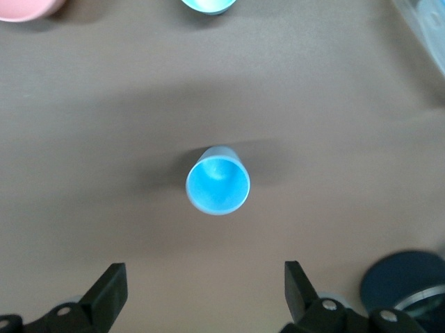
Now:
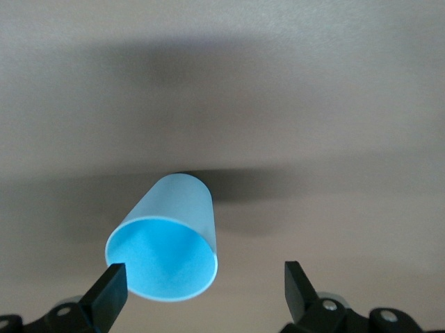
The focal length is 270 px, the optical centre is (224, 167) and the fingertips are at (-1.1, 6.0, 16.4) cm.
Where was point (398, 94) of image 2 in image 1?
[343, 86]
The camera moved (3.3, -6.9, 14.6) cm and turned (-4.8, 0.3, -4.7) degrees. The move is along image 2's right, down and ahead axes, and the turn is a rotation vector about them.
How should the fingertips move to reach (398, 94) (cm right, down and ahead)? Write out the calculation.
Same point in image 1: (343, 86)
Lens distortion: small
With the camera's turn undone = (343, 86) rotated by (4.8, -0.3, 4.7) degrees = (352, 71)
Shift in x = 352 - 398 = -46 px
Pixels from centre = 352 - 224 = 128 px
Depth = (focal length * move right - pixels from centre * move ahead) / shift = (270 * 3.3 - 128 * 14.6) / (-46) = (891 - 1868.8) / (-46) = -977.8 / (-46) = 21.3 cm
Right of the camera ~ 13.9 cm
Down from the camera ~ -5.9 cm
Offset = (right, down, depth) - fingertips = (13.9, -5.9, 21.3) - (-1.1, 6.0, 16.4) = (15.0, -11.9, 4.9) cm
Between the fingers? no
